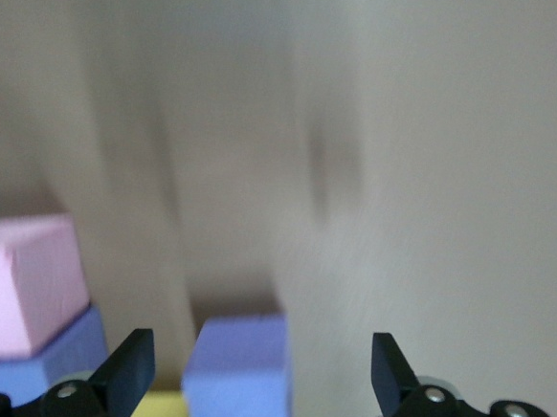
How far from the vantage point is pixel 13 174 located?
243mm

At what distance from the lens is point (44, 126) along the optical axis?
235mm

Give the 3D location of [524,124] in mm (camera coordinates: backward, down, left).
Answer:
(-220, -51, -149)

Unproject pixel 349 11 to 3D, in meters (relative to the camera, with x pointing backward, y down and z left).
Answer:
(-0.211, -0.113, -0.041)

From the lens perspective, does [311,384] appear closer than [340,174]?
No

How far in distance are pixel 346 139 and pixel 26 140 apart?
0.664 ft

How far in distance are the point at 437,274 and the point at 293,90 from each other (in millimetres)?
152

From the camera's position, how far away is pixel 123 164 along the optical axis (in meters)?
0.238

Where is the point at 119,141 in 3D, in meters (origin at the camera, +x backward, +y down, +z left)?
(-0.235, -0.042, 0.100)

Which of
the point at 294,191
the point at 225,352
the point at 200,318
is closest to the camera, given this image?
the point at 225,352

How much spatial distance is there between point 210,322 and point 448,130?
199 millimetres

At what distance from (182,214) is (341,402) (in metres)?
0.179

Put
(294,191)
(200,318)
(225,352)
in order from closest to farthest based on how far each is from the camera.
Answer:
(225,352) < (294,191) < (200,318)

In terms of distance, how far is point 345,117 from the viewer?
224 millimetres

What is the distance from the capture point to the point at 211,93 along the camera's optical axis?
8.87 inches

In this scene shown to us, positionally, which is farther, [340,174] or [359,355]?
[359,355]

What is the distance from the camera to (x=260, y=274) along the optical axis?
0.250 m

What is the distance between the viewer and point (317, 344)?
260 millimetres

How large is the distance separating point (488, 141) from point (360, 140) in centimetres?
7.9

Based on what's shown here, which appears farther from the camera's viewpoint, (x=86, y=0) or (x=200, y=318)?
(x=200, y=318)

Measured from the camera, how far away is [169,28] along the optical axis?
0.218 metres

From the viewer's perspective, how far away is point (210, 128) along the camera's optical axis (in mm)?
230

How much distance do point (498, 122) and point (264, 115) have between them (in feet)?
0.464
